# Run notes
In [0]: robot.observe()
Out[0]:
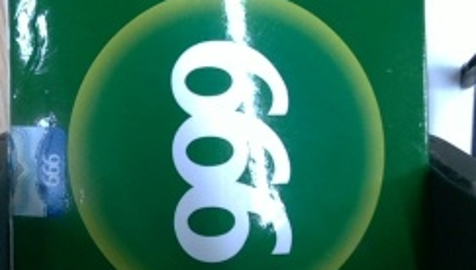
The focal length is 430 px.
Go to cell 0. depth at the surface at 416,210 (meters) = 0.085
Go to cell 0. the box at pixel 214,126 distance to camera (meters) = 0.076
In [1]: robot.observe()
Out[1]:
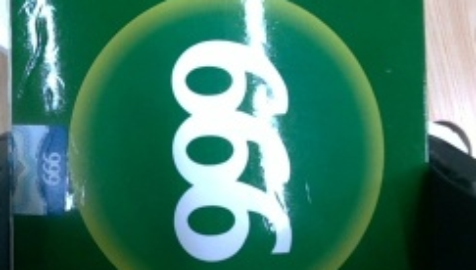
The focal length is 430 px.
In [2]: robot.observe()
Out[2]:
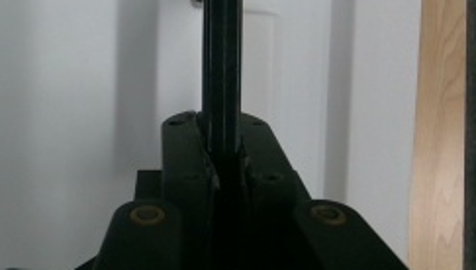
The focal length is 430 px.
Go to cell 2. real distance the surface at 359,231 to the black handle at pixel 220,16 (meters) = 0.048
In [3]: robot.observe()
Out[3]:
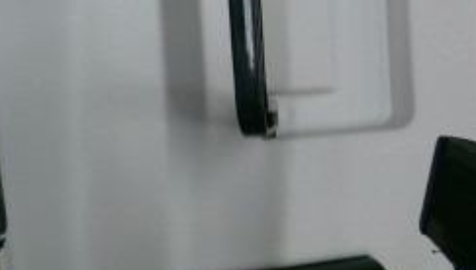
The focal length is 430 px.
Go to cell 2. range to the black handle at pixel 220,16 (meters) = 0.086
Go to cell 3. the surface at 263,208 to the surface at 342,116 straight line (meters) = 0.043
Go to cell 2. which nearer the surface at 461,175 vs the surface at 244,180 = surface at 244,180
